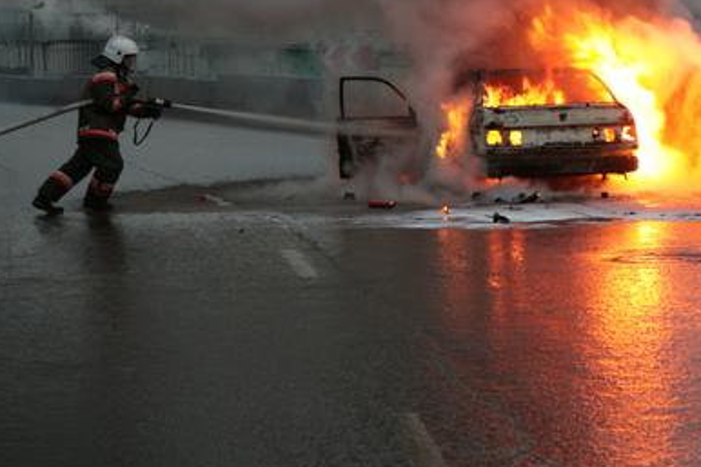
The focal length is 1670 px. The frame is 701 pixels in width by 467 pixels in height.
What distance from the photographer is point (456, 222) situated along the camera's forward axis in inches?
610

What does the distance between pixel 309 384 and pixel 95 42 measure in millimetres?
58959

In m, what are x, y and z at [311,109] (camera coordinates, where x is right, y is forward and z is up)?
(-0.89, 38.28, 2.82)

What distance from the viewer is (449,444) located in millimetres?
6482

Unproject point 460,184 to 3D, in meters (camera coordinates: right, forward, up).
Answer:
(1.21, 18.33, 0.54)

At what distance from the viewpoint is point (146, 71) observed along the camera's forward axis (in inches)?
2259

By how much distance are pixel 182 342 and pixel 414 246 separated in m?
4.76

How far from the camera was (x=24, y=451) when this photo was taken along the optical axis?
6547 millimetres

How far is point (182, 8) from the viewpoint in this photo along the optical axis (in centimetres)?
3154

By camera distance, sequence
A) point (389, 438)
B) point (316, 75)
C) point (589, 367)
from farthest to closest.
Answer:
point (316, 75)
point (589, 367)
point (389, 438)

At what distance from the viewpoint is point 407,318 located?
963 cm

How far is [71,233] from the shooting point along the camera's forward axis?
14980 mm

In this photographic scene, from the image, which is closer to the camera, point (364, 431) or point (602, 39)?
point (364, 431)

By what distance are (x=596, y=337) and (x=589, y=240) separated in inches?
190

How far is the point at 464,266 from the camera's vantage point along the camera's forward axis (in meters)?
12.1

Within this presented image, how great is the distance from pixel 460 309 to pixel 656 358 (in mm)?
1921

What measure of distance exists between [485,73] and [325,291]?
28.5 ft

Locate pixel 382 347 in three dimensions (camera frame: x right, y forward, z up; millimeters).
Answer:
(165, 8639, -587)

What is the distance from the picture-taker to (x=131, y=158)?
25.8m

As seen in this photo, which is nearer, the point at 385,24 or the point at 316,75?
the point at 385,24

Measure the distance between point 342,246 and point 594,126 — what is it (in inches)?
202

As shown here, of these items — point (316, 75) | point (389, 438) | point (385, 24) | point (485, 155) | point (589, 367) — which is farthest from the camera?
point (316, 75)

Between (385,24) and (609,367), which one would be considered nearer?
(609,367)
